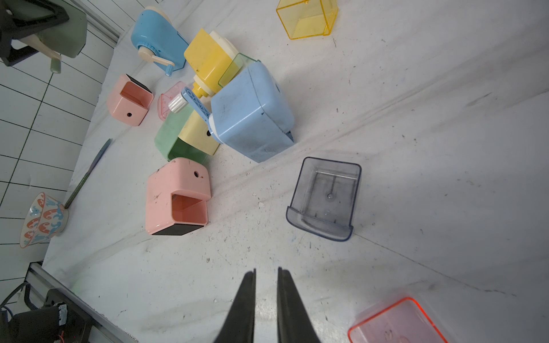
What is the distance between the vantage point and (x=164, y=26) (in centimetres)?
34.6

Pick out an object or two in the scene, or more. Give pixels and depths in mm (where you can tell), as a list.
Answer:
- desk (415,118): 169 mm
- red clear tray (396,324)
- smoky grey clear tray (325,197)

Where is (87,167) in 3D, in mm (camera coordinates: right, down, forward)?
(-465, -11, 498)

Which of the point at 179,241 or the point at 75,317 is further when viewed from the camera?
the point at 75,317

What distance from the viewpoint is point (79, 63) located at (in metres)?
0.61

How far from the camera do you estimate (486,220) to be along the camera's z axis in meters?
0.13

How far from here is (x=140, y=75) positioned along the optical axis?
48.1 cm

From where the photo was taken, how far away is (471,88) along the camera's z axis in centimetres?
15.5

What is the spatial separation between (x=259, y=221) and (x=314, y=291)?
8.4cm

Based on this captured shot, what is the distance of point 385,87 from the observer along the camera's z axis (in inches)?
7.37

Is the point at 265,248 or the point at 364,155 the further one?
the point at 265,248

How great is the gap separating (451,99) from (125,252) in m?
0.46

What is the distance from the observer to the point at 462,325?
0.13 metres

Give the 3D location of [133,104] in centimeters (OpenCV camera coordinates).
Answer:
(-26.8, -12.6, 38.5)

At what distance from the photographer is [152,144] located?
370 mm

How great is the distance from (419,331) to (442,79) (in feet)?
0.62

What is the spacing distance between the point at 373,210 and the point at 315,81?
150 mm

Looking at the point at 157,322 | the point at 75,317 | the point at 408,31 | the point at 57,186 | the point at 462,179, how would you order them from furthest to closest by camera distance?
the point at 57,186 > the point at 75,317 > the point at 157,322 > the point at 408,31 > the point at 462,179
